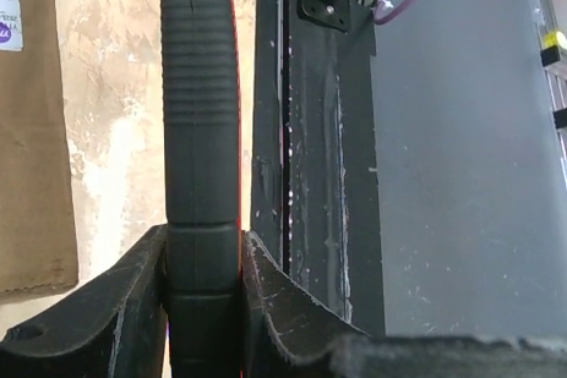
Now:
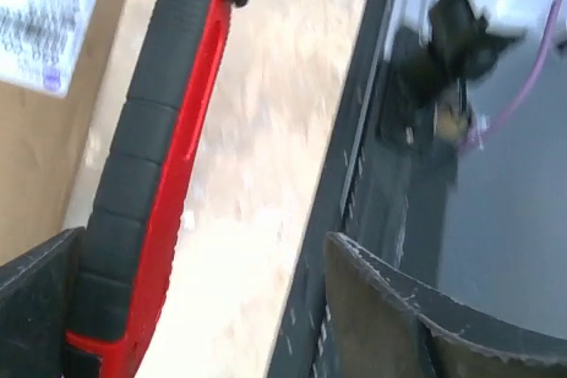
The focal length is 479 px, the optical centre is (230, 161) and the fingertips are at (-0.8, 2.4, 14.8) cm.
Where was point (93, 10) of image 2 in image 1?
out of view
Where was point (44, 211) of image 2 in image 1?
[53, 205]
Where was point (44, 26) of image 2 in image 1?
out of view
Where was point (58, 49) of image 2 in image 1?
out of view
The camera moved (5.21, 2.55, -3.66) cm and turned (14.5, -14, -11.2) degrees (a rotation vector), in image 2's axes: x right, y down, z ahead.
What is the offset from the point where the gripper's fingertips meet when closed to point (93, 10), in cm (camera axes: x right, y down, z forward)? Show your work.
Match in image 1: out of view, so can't triangulate
Estimated depth ≈ 24.7 cm
Right of the camera = (x − centre x) × depth ÷ focal length = (93 − 230) × 24.7 ÷ 479 = -7.1 cm
Down from the camera = (y − centre y) × depth ÷ focal length = (10 − 161) × 24.7 ÷ 479 = -7.8 cm
Offset = (right, down, depth) − fingertips = (-7.1, -7.8, 24.7) − (-0.8, 2.4, 14.8) = (-6.3, -10.2, 9.9) cm
Would the fingertips close on that exact spot? no
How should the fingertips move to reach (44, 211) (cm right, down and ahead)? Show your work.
Match in image 1: (53, 205)
Lens distortion: small
Corrected for the turn = (53, 205) rotated by (-14.5, 14, 11.2) degrees = (155, 302)
Disparity in x = 155 − 44 = 111 px
Pixels from centre = 155 − 230 = -75 px
Depth = (focal length × move right − pixels from centre × move ahead) ÷ disparity = (479 × 5.21 − (-75) × (-3.66)) ÷ 111 = (2495.59 − 274.5) ÷ 111 = 2221.09 ÷ 111 = 20.0 cm
Right of the camera = (x − centre x) × depth ÷ focal length = (44 − 230) × 20.0 ÷ 479 = -7.8 cm
Down from the camera = (y − centre y) × depth ÷ focal length = (211 − 161) × 20.0 ÷ 479 = 2.1 cm
Offset = (right, down, depth) − fingertips = (-7.8, 2.1, 20.0) − (-0.8, 2.4, 14.8) = (-7.0, -0.3, 5.2) cm
Would the fingertips close on that exact spot? no
